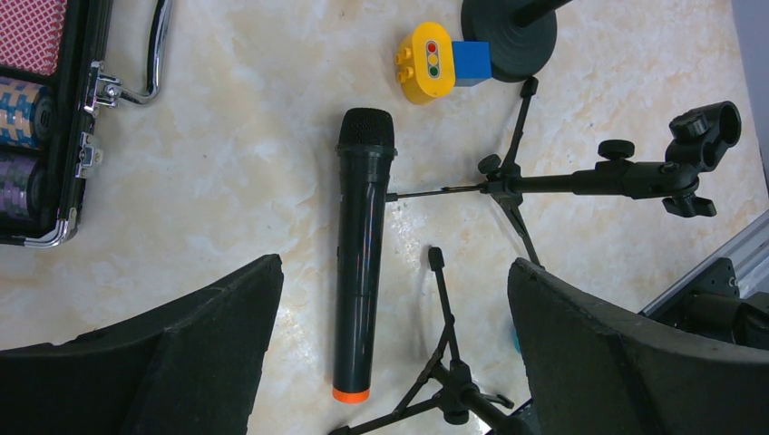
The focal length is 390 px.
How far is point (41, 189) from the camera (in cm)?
23.6
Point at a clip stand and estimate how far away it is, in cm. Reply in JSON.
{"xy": [460, 399], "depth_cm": 32.2}
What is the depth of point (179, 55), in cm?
28.9
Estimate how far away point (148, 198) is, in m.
0.286
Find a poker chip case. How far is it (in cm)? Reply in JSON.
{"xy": [57, 85], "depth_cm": 23.7}
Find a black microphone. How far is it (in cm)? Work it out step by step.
Pixel: (366, 151)
Opposite edges: (362, 401), (367, 109)
Size in the image = sqrt((367 - 362)^2 + (401 - 109)^2) = 292 px
Real size ≈ 23.8 cm
Distance from the camera = focal length * real size / size in the image = 390 * 23.8 / 292 = 31.8 cm
